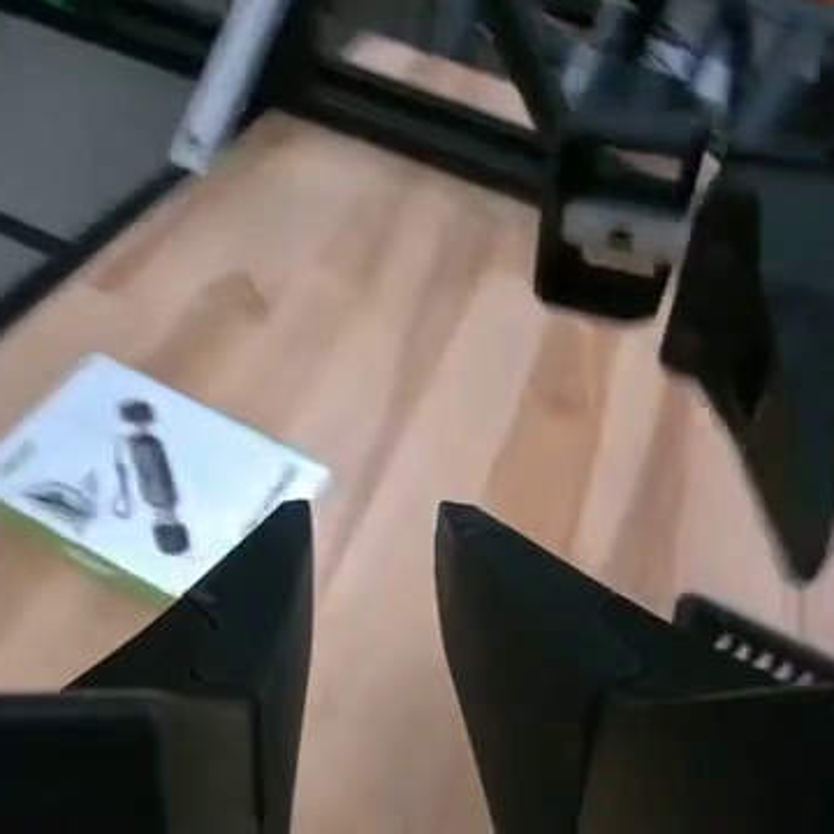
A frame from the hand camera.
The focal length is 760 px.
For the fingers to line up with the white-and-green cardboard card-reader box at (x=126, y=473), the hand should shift 84mm left.
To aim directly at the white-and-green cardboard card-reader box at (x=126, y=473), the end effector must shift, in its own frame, down.
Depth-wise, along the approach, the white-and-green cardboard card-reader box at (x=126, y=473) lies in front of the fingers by 168mm.
